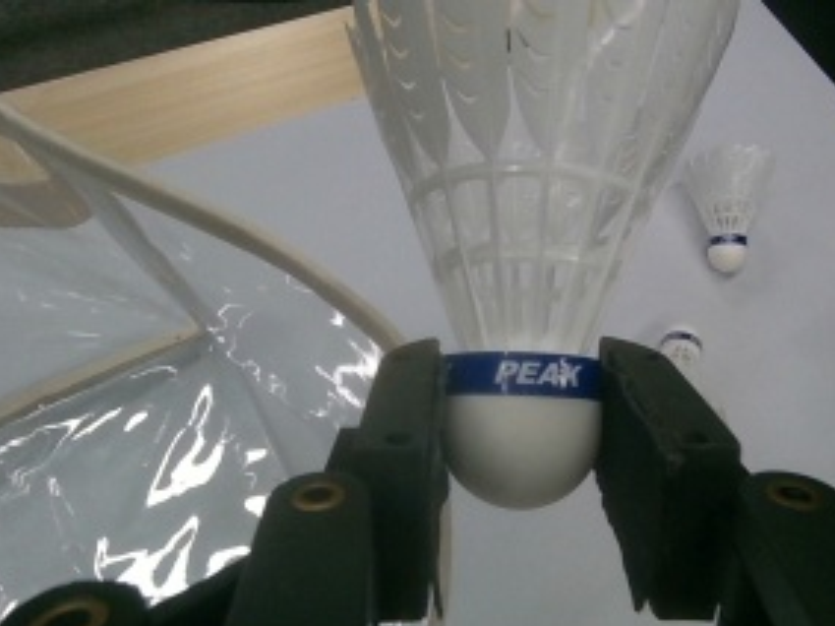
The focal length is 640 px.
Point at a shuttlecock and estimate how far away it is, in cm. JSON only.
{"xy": [730, 169], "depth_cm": 42.8}
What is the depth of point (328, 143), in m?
0.426
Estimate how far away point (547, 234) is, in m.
0.080
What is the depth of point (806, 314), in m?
0.454
